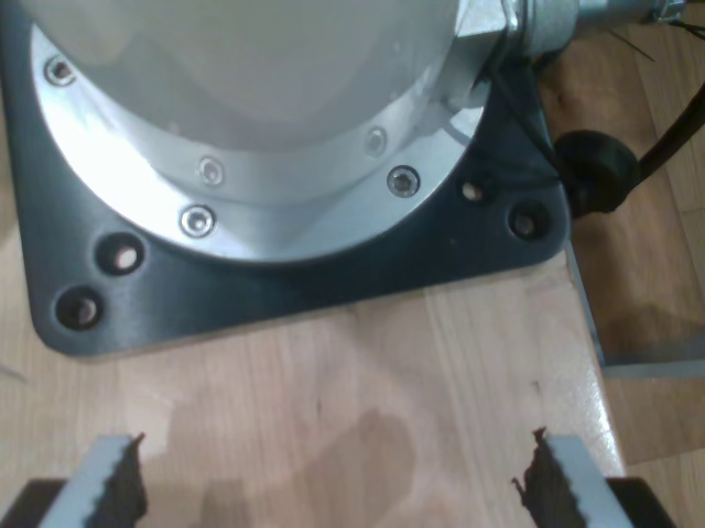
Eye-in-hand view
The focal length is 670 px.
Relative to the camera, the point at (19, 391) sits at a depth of 0.175m.
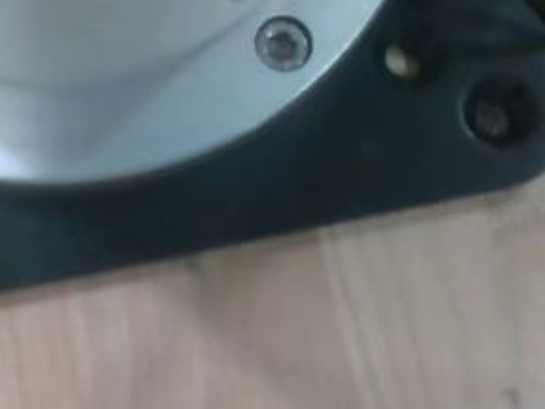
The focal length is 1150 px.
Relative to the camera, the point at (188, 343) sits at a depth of 0.182m.
